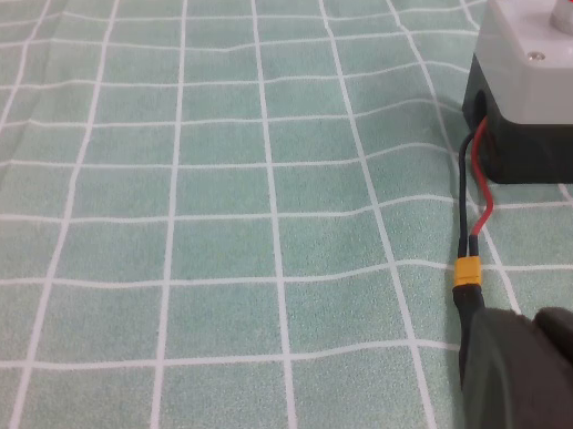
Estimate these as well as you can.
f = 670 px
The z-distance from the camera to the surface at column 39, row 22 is 479 millimeters.
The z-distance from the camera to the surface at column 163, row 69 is 426 millimeters.
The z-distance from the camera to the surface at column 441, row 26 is 444 millimeters.
